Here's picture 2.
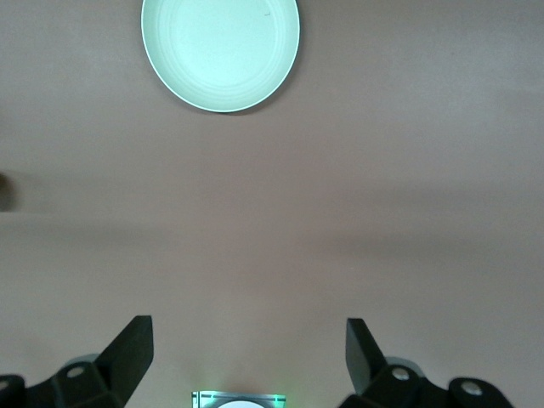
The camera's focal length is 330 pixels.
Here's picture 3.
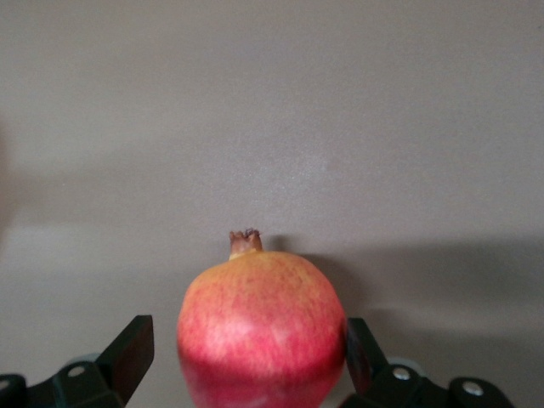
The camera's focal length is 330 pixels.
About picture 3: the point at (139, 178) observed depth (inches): 8.8
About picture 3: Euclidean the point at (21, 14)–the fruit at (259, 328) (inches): 12.3
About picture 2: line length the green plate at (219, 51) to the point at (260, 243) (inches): 12.6
